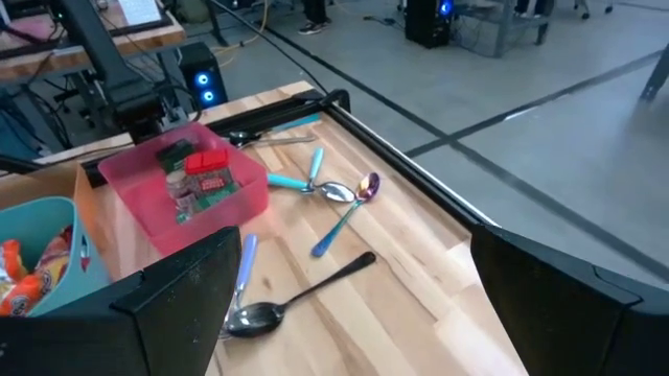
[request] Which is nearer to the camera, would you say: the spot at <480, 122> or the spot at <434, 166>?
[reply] Closer: the spot at <434, 166>
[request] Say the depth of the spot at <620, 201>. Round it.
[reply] The spot at <620, 201> sits about 1.7 m away.
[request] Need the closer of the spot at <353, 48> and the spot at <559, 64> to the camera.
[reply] the spot at <559, 64>
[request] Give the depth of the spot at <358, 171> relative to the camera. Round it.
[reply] Its depth is about 0.6 m.
